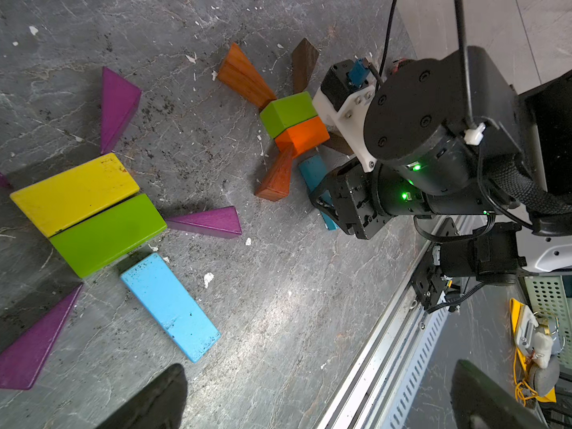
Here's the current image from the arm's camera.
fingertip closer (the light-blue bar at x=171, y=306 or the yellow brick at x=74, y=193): the light-blue bar
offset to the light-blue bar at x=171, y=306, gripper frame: left: 116mm, down: 58mm, forward: 100mm
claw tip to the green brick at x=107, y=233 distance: 174mm
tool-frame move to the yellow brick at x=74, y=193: left: 159mm, up: 29mm, forward: 103mm
